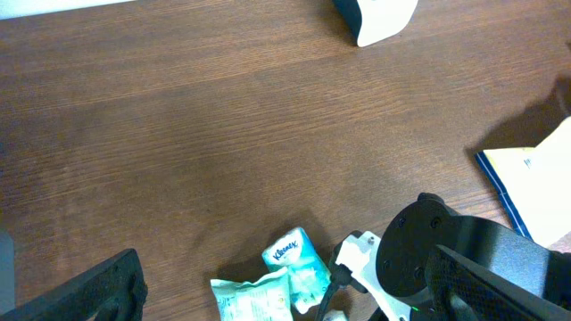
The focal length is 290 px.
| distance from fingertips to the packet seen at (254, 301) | 9 in. |
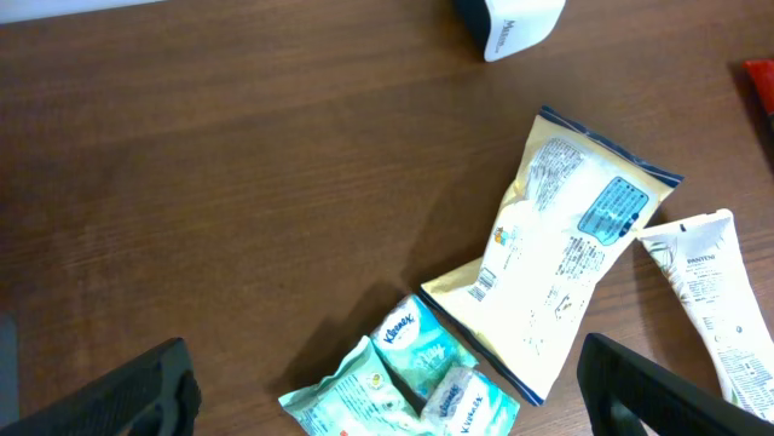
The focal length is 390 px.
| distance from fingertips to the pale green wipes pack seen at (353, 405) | 9 in. |
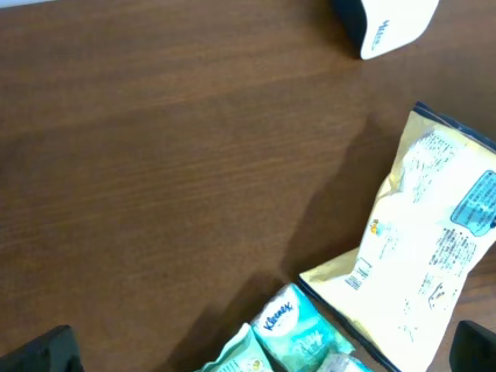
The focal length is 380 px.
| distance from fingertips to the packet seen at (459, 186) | 12 in. |
